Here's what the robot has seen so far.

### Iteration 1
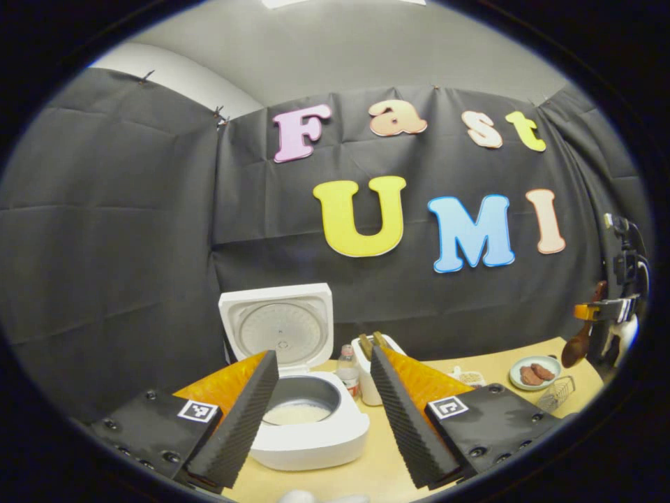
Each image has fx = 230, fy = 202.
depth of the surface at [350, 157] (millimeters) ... 841
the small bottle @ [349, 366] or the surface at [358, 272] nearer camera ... small bottle @ [349, 366]
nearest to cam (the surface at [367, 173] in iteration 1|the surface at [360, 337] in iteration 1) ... surface at [360, 337] in iteration 1
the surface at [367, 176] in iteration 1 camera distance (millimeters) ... 827

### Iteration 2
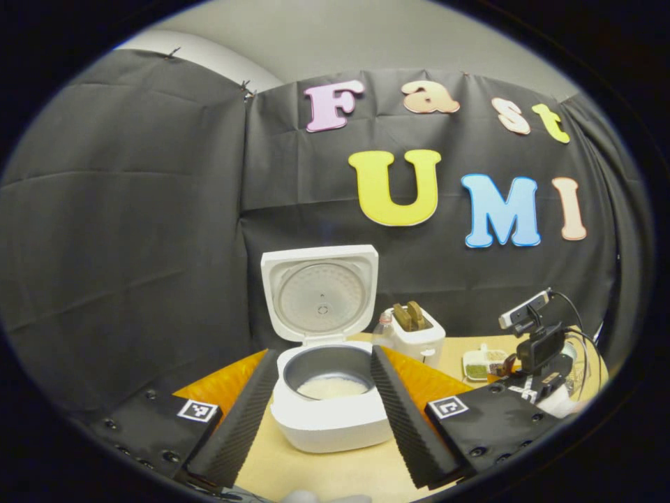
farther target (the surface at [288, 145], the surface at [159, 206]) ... surface at [288, 145]
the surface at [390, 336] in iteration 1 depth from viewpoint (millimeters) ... 795
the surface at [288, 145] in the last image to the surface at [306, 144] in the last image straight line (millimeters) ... 97
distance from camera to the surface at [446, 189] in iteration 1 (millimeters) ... 736
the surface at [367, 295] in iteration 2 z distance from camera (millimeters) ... 513
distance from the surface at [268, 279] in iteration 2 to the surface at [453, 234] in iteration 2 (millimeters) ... 665
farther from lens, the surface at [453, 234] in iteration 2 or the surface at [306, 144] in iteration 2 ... surface at [306, 144] in iteration 2
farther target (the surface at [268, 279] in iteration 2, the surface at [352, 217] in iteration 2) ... surface at [352, 217] in iteration 2
